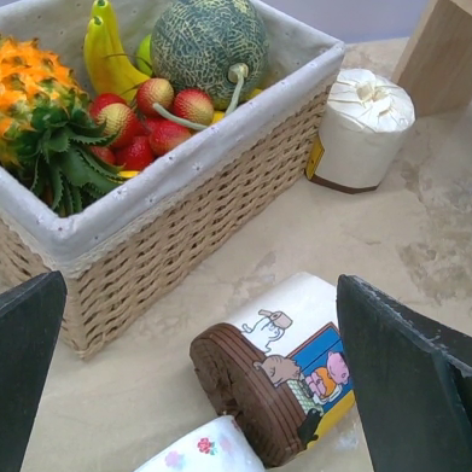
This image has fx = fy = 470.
Prompt: The arm must reach the paper towel roll located at (272, 368), starting from the cream-wrapped roll located at (368, 120); which direction across the image is that, left or right?
Response: left

Prompt: Suppose the robot picks up the cream-wrapped roll located at (368, 120), then the paper towel roll located at (272, 368). Which way does its hand move between the picks, right or left?
Response: left

